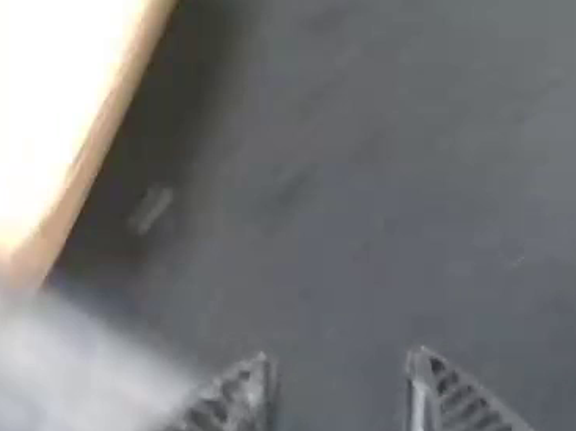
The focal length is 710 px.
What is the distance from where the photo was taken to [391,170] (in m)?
0.256

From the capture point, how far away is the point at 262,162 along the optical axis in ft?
0.807

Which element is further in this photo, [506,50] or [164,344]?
[506,50]

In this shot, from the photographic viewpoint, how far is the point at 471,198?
0.261m

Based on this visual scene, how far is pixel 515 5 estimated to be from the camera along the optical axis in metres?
0.286

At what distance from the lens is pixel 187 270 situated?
23.1 cm

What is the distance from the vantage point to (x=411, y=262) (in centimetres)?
24.9

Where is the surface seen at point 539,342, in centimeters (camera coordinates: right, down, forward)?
(9.1, 4.6, 25.2)

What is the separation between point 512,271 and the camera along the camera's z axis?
0.257 m

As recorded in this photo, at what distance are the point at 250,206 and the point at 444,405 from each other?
0.140 m

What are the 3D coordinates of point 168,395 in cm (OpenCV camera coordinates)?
(-3.6, 5.5, 21.7)

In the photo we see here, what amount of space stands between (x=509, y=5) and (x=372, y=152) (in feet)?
0.294

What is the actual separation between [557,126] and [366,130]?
0.080 meters

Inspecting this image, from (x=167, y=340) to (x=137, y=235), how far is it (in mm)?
35

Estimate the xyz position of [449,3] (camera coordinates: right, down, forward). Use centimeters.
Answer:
(6.3, -8.3, 28.0)

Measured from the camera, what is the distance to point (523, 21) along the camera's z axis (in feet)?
0.934

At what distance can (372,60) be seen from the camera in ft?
0.872

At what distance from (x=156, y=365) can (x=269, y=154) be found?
0.080 metres
